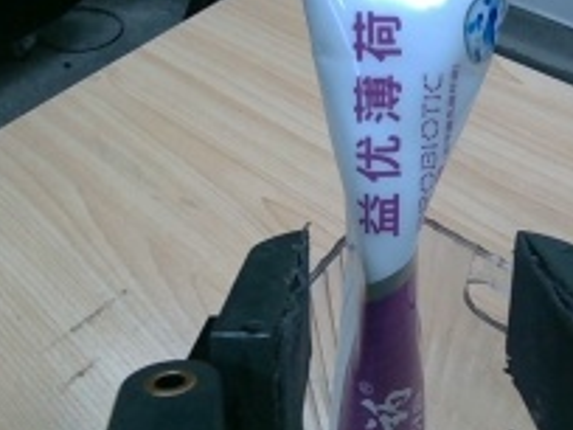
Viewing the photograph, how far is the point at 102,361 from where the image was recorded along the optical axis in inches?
10.29

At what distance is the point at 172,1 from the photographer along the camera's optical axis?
1.650 m

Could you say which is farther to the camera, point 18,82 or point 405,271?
point 18,82

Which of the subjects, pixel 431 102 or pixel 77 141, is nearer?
pixel 431 102

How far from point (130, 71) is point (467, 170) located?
0.220 metres

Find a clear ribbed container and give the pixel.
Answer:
(478, 282)

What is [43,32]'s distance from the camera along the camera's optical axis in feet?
5.239

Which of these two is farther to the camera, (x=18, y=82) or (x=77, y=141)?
(x=18, y=82)

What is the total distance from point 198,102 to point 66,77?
3.970 ft

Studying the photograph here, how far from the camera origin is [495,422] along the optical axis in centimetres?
17.3

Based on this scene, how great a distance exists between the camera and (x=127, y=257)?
29.8cm

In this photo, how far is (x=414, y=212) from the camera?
90mm

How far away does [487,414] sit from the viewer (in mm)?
173

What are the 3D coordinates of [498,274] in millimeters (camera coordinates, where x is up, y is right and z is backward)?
(-14, 50, -138)

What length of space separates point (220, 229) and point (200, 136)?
0.071m

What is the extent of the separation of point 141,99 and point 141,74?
0.085 feet

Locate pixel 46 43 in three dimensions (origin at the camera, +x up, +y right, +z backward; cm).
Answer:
(41.0, -57.0, -156.2)

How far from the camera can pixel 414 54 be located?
0.273ft
